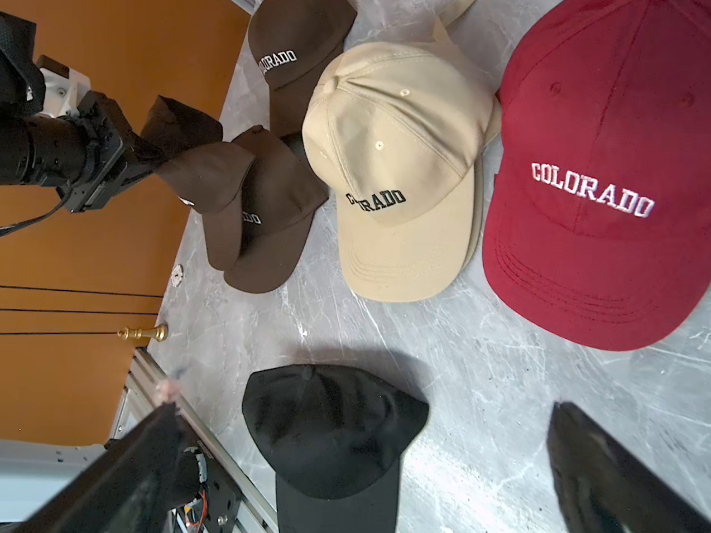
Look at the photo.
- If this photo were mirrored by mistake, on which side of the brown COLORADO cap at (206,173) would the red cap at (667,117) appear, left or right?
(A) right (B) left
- (B) left
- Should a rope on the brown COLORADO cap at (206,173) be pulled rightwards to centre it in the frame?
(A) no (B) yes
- (B) yes
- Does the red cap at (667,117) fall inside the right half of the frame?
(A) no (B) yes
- (B) yes
